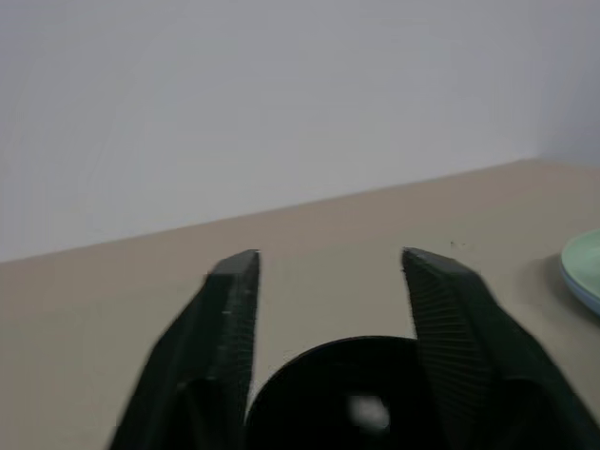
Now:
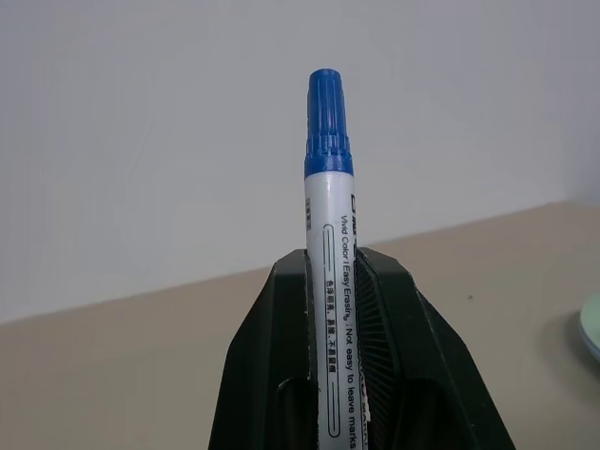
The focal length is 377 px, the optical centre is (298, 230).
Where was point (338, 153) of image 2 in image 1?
moved
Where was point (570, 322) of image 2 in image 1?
[549, 263]
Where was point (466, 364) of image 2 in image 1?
on the gripper
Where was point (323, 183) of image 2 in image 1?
moved
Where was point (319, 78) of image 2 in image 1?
moved
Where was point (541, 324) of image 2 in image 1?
[522, 266]
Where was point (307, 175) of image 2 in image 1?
moved
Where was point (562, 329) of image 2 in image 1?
[542, 270]
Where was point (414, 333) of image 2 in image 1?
on the gripper
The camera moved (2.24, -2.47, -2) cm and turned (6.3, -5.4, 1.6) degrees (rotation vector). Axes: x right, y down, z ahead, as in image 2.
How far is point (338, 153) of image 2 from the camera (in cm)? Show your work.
Same point in image 1: it moved, so can't triangulate
Depth ≈ 9.7 cm
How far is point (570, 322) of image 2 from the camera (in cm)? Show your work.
Same point in image 1: (549, 263)
Lens distortion: small
With the camera's turn undone = (549, 263) rotated by (-6.3, 5.4, -1.6) degrees = (610, 301)
Parallax in x = 610 − 570 = 40 px
Pixels from centre = 610 − 298 = 312 px
Depth = (focal length × move right − pixels from centre × move ahead) ÷ parallax = (377 × 2.24 − 312 × (-2)) ÷ 40 = (844.48 − (-624)) ÷ 40 = 1468.48 ÷ 40 = 36.7 cm
